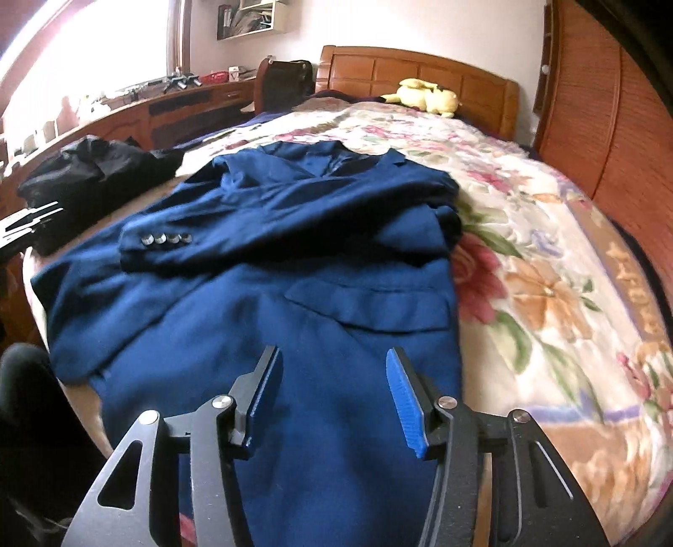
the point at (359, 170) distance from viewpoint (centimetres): 46.7
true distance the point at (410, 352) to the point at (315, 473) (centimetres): 9.8
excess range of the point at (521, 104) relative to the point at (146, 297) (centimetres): 96.7
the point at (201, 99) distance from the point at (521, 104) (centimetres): 211.7
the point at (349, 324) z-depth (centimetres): 18.4
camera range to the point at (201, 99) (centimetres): 112.3
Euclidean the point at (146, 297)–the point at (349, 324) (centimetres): 17.2
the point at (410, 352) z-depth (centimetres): 16.7
